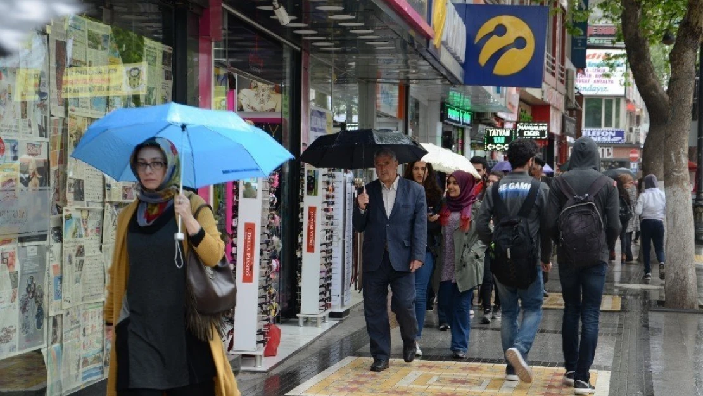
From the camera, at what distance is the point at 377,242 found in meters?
8.34

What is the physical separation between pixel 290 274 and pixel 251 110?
1.97m

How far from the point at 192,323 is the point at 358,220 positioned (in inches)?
153

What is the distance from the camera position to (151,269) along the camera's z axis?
15.3ft

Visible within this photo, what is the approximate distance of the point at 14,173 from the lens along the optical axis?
20.0 ft

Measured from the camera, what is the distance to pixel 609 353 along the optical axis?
9.58 m

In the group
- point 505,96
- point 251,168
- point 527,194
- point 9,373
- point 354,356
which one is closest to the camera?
point 251,168

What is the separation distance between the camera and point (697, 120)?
2370cm

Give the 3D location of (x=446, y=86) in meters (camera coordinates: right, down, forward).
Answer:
(1.61, -1.88, 17.45)

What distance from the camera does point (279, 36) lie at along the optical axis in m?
11.0

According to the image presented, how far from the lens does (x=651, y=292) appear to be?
1564 centimetres

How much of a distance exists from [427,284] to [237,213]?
1983mm

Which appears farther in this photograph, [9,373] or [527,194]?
[527,194]

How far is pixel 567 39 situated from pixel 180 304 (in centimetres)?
4063

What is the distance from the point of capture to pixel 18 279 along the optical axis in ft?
20.2

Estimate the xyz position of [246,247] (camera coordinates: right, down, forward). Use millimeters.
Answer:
(-846, 399, 8336)

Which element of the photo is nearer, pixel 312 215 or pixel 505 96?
pixel 312 215

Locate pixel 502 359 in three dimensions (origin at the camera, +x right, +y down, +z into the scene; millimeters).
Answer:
(1345, 1438, 9203)

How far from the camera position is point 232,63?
9.91m

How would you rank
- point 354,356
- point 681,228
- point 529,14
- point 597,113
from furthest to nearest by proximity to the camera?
point 597,113, point 529,14, point 681,228, point 354,356

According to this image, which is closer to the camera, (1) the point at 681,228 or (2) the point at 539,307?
(2) the point at 539,307

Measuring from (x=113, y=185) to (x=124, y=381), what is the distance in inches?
112

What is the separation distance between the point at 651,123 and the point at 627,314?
33.1 feet
